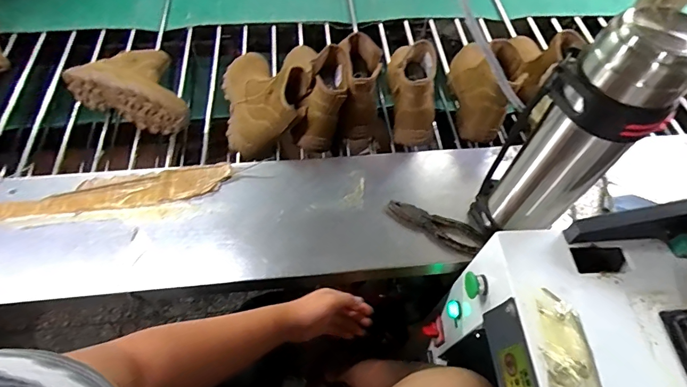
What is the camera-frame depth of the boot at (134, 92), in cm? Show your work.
Opposite edges: (62, 73), (187, 123)
Physical size parallel to the image plane: about 27.0 cm
Size in the image = sqrt((187 - 62)^2 + (123 - 73)^2) = 135 px
Focal length: about 410 px
Depth = focal length * physical size / size in the image = 410 * 27.0 / 135 = 82.0 cm
